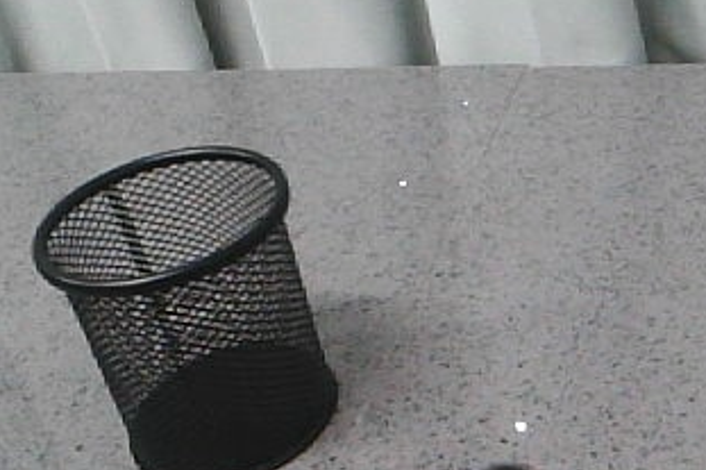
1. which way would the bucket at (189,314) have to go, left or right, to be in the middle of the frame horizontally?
right
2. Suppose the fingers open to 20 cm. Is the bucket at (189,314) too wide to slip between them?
nope
